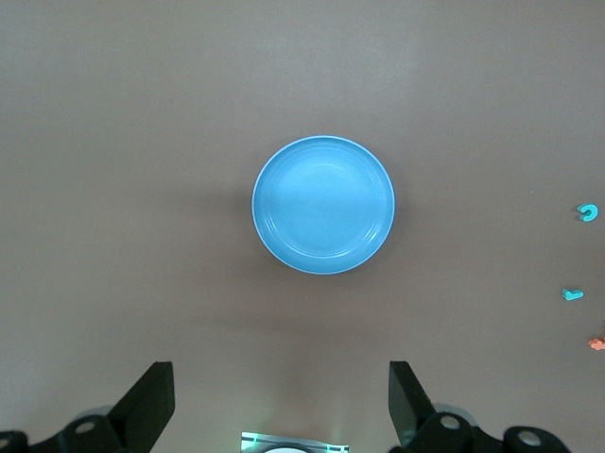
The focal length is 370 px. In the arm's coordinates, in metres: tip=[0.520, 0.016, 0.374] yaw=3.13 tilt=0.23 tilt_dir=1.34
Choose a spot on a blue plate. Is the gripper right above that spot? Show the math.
Blue plate: at (322, 197)
Spot straight below the gripper: (311, 191)
Error right in the image ≈ 0.016 m
Error up in the image ≈ -0.009 m
Image right, in the arm's axes = (cos(yaw), sin(yaw)) = (cos(3.13), sin(3.13)) = (-1.000, 0.012)
Image up, in the arm's axes = (-sin(yaw), cos(yaw)) = (-0.012, -1.000)
Move = error right × image right + error up × image up = 0.016 × (-1.000, 0.012) + (-0.009) × (-0.012, -1.000) = (-0.016, 0.009) m
Target = tip + move = (0.520, 0.016) + (-0.016, 0.009) = (0.504, 0.025) m
Distance to move = √((-0.016)² + 0.009²) = 0.018 m
Lined up (within 0.02 m)? 0.018 < 0.02, so yes
